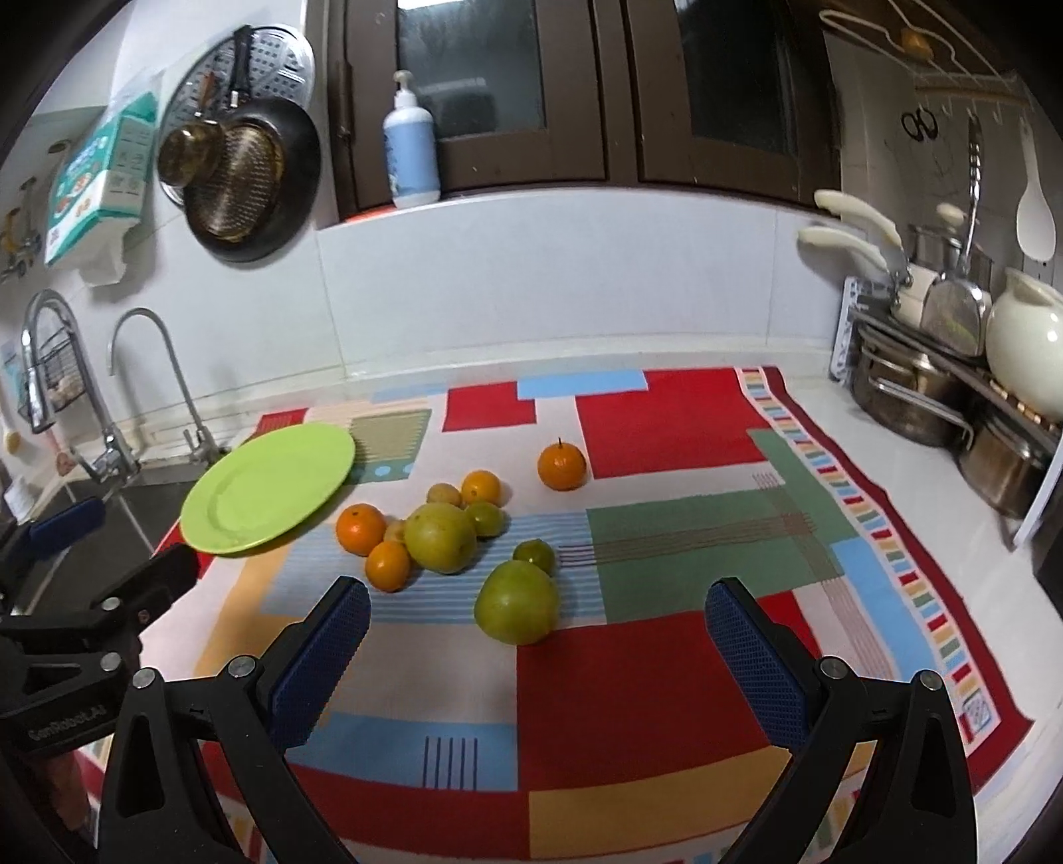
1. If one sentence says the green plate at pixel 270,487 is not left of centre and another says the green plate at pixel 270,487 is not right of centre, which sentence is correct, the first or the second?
The second.
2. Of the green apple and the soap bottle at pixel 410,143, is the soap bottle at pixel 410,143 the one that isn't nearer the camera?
Yes.
